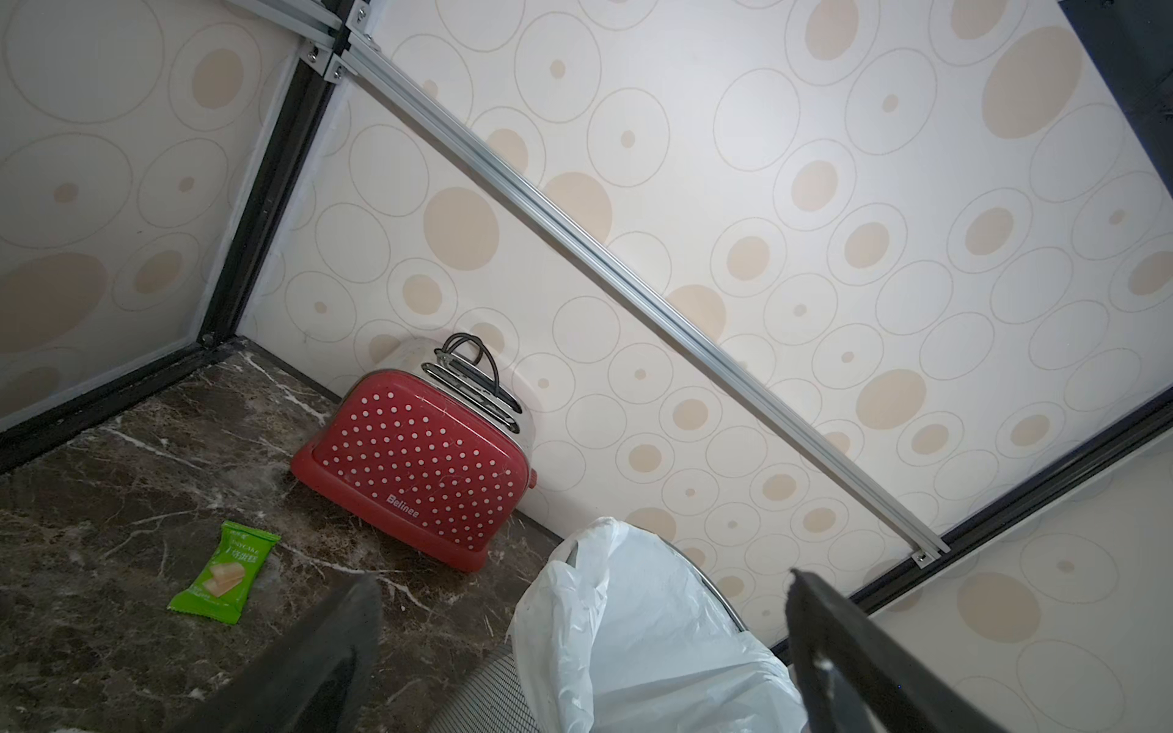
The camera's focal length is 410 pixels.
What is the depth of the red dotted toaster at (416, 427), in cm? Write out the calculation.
Physical size ≈ 24.1 cm
Edges: (353, 386), (522, 495)
Size in the image = √((522 − 353)² + (495 − 386)²) = 201 px
Depth = focal length × physical size / size in the image = 410 × 24.1 / 201 = 49.2 cm
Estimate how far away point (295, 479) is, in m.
0.514
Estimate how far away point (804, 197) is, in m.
0.546
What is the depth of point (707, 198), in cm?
54.8
